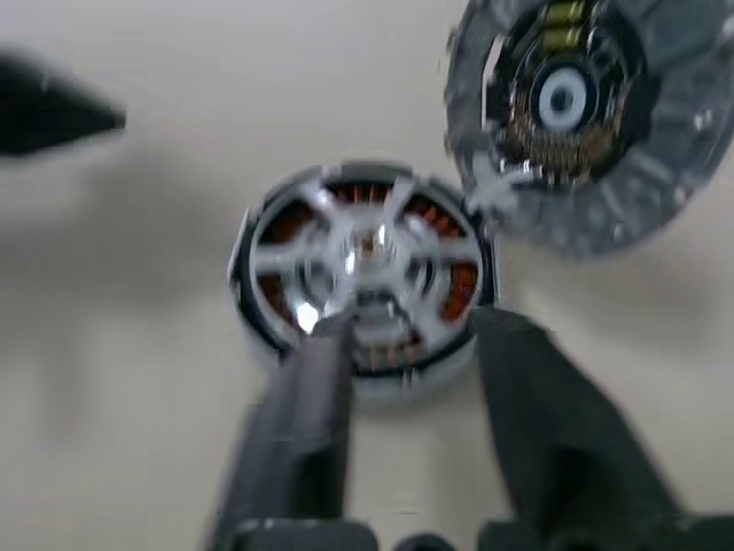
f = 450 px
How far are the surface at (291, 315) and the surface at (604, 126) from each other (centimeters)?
Straight line: 10.3 cm.
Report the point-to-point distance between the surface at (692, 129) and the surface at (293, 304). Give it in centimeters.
About 11.5 cm, straight-line.
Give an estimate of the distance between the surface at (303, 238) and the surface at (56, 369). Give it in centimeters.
Somewhere around 9.9 cm.
